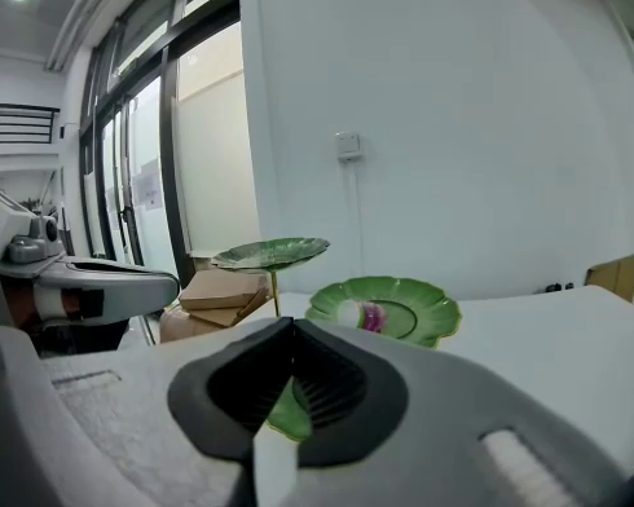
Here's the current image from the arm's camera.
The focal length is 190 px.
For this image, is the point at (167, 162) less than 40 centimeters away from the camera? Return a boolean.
false
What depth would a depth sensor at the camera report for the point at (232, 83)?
approximately 88.2 centimeters
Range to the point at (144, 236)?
approximately 142.5 centimeters
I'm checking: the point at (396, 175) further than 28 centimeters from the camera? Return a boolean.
true
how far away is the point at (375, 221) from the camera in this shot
approximately 64.8 centimeters
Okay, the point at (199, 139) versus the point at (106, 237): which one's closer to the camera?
the point at (199, 139)
